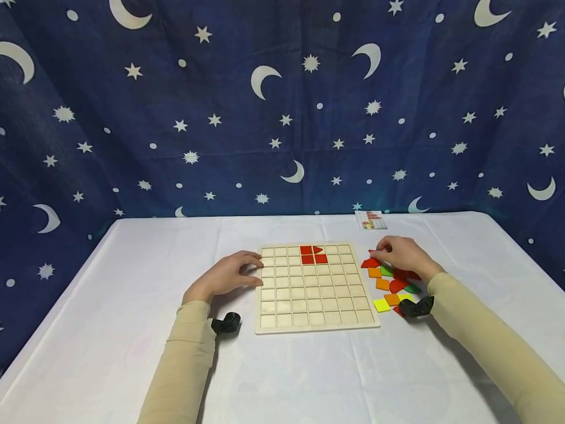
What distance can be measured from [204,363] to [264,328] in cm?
11.9

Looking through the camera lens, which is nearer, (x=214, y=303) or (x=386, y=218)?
(x=214, y=303)

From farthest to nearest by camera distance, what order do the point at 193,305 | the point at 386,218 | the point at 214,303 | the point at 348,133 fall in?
the point at 386,218 > the point at 348,133 > the point at 214,303 > the point at 193,305

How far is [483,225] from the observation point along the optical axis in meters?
0.71

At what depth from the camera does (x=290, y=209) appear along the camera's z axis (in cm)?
74.4

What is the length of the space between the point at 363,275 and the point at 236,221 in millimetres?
350

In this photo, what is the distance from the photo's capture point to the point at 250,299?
1.771 ft

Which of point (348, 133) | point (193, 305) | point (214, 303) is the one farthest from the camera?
point (348, 133)

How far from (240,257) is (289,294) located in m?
0.13

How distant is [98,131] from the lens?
0.57 m

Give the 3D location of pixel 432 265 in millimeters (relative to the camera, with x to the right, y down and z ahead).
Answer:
(267, 106, 482)

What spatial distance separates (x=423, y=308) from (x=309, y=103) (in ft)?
1.62

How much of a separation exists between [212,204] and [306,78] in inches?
15.61

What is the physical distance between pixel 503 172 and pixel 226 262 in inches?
28.25

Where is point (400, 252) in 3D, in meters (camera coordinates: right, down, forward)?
(0.230, 0.089, 0.530)

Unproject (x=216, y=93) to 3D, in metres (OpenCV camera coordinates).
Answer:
(-0.131, -0.262, 0.552)

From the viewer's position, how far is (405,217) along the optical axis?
2.393ft

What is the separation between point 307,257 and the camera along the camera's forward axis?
0.62 metres

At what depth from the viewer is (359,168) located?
0.69 meters

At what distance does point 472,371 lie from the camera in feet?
1.40

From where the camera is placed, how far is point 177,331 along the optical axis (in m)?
0.41

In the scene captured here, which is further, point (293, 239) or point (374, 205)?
point (374, 205)

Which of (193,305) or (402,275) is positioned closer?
(193,305)
